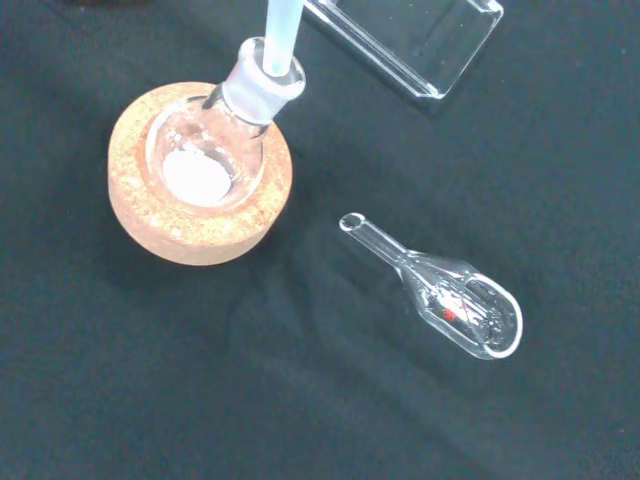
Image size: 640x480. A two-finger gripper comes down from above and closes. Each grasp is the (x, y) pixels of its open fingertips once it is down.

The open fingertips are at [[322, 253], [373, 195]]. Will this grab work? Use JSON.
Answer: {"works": false, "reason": "off_balance"}

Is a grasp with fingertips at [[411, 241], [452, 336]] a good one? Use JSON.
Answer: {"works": false, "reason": "slips"}

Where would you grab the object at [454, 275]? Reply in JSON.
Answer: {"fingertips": [[404, 315], [445, 248]]}

